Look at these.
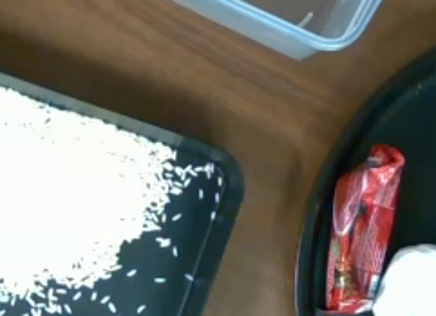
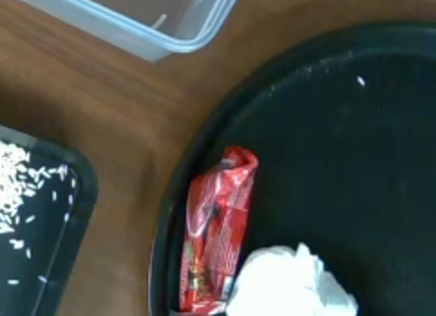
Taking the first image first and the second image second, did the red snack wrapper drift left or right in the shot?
Left
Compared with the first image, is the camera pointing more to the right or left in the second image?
Right
